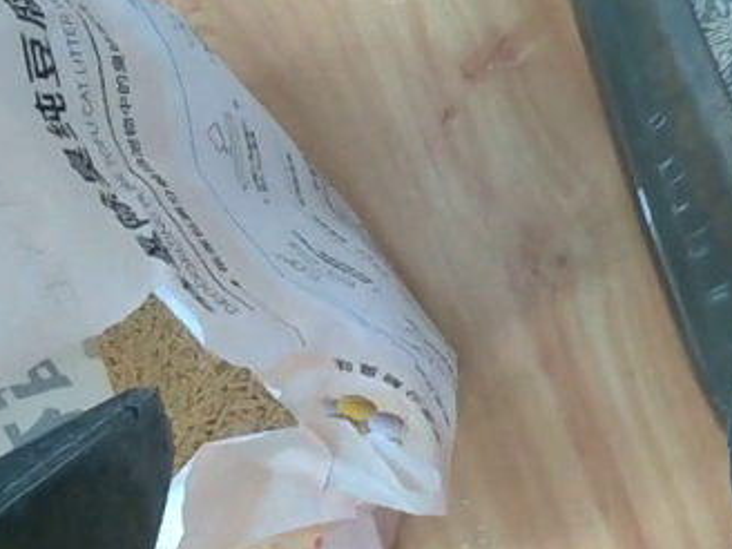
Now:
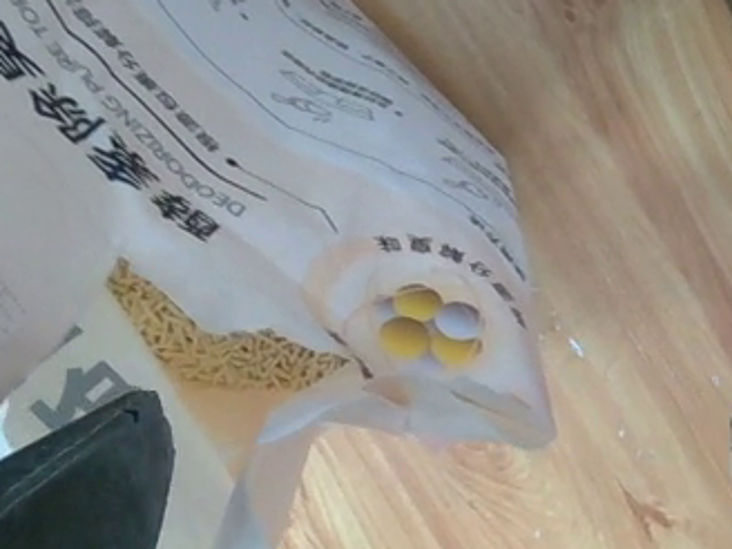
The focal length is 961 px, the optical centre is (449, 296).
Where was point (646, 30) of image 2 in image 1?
[596, 293]
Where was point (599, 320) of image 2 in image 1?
[520, 541]
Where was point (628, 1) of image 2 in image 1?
[585, 267]
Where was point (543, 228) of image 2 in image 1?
[483, 447]
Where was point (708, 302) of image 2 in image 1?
[620, 542]
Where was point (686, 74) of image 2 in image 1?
[625, 336]
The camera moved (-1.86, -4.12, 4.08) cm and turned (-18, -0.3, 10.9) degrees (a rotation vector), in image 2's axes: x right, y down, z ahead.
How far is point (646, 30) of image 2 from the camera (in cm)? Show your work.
Same point in image 1: (596, 293)
Lens distortion: small
Corrected for the turn = (596, 293) rotated by (18, 0.3, -10.9) degrees = (576, -49)
Disparity in y = -49 - 30 = -79 px
Pixels from centre = -49 - 296 = -345 px
Depth = (focal length * move down - pixels from centre * move ahead) / disparity = (961 * (-4.12) - (-345) * 4.08) / (-79) = (-3959.32 - (-1407.6)) / (-79) = -2551.72 / (-79) = 32.3 cm
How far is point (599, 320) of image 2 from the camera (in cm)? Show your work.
Same point in image 1: (520, 541)
Lens distortion: small
Corrected for the turn = (520, 541) rotated by (18, 0.3, -10.9) degrees = (539, 218)
Disparity in y = 218 - 320 = -102 px
Pixels from centre = 218 - 296 = -78 px
Depth = (focal length * move down - pixels from centre * move ahead) / disparity = (961 * (-4.12) - (-78) * 4.08) / (-102) = (-3959.32 - (-318.24)) / (-102) = -3641.08 / (-102) = 35.7 cm
